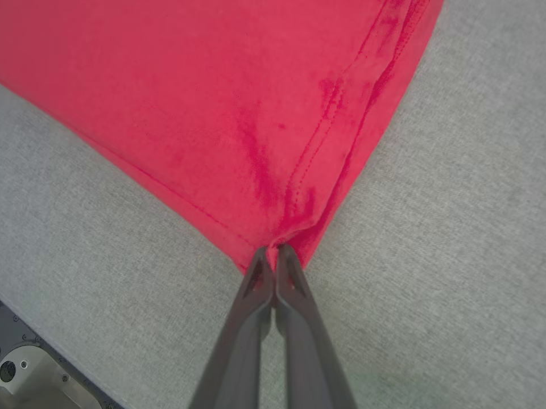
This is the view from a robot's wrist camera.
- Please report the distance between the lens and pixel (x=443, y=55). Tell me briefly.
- Estimated at 5.7in.
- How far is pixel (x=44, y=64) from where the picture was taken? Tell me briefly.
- That's 6.0in.
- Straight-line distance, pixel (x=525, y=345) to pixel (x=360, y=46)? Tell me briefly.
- 6.1in
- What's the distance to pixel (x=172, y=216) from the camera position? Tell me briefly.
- I'd say 5.4in.
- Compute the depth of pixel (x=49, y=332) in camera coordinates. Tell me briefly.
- That's 5.2in.
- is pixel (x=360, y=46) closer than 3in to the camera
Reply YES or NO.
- NO
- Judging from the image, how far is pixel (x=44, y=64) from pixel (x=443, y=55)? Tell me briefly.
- My estimate is 8.2in.
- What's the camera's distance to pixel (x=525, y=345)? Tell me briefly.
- Somewhere near 4.5in.
